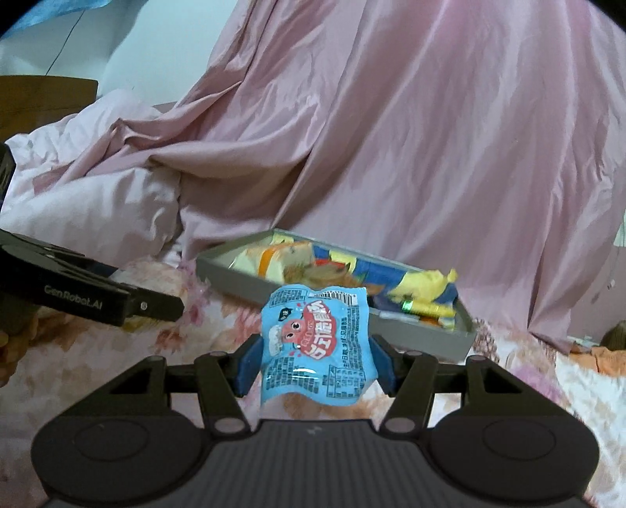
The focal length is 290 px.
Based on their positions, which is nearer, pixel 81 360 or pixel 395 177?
pixel 81 360

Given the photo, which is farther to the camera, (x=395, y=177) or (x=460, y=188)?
(x=395, y=177)

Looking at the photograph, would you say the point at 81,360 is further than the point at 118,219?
No

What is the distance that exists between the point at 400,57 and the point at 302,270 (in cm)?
50.1

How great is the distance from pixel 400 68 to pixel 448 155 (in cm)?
22.7

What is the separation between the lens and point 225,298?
14.40 inches

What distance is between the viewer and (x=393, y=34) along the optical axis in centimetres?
40.2

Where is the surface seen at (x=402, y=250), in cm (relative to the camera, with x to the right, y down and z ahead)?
(17.1, -4.3, 55.3)

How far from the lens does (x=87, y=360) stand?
0.25 m

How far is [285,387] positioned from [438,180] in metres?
0.51

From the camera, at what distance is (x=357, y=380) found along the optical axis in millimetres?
114

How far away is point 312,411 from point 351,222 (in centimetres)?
39.9

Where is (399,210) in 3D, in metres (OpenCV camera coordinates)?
(0.165, -0.122, 0.547)

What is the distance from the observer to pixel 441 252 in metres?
0.54

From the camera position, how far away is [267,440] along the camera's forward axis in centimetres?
5.1

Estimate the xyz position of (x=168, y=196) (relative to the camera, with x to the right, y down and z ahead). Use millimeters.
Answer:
(-243, -125, 423)

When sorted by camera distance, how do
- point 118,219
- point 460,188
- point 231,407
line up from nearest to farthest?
point 231,407 < point 118,219 < point 460,188

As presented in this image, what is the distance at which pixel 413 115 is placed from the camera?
1.703 feet

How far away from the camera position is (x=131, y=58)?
0.73m

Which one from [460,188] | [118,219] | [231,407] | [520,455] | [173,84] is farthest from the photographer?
[173,84]

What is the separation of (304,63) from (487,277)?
1.983 ft

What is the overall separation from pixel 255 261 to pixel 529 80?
62.4 centimetres

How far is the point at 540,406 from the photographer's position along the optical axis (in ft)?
0.17
